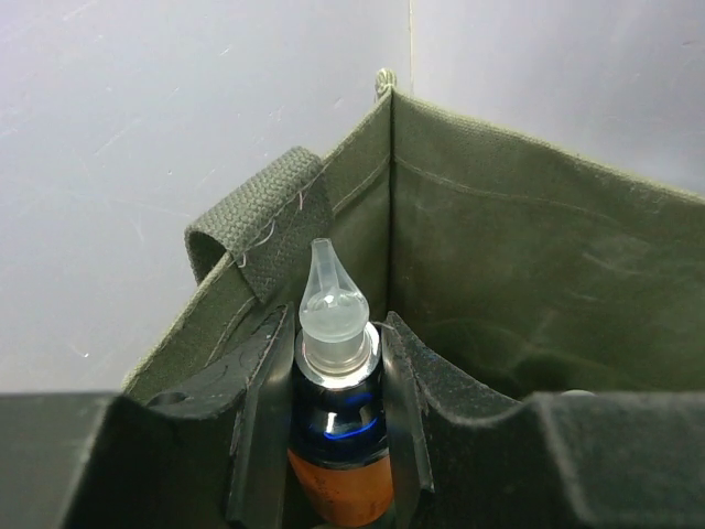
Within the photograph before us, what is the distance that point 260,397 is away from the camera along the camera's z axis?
0.086m

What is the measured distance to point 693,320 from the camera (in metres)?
0.176

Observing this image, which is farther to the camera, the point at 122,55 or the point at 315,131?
the point at 315,131

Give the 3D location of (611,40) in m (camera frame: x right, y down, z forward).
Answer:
(0.282, -0.240, 0.451)

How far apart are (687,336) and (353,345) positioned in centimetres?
15.8

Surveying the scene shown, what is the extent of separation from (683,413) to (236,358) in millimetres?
85

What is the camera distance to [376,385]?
0.132 meters

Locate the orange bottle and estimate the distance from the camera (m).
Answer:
(339,441), 0.132 m

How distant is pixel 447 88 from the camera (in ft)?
1.963

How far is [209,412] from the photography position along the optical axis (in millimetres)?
62

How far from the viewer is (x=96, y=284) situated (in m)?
0.317

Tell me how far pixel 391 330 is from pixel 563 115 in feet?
1.712

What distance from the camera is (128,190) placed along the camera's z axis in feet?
1.046

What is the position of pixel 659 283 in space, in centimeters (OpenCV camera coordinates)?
(12.6, 0.6, 17.1)

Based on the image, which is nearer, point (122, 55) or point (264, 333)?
point (264, 333)

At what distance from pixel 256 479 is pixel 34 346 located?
0.933ft

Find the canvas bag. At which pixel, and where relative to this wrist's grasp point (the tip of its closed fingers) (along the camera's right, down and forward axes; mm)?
[518, 254], offset (78, -25, 39)

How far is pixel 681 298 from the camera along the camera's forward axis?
0.171 metres

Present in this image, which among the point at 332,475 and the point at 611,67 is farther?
the point at 611,67
